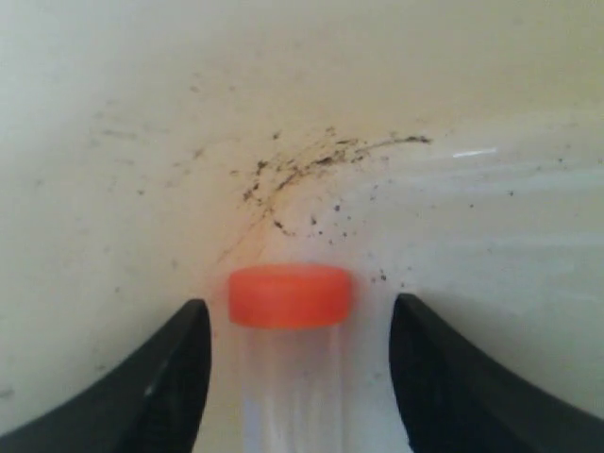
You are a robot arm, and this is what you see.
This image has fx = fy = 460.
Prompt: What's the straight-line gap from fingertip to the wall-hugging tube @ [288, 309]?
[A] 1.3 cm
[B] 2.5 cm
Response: A

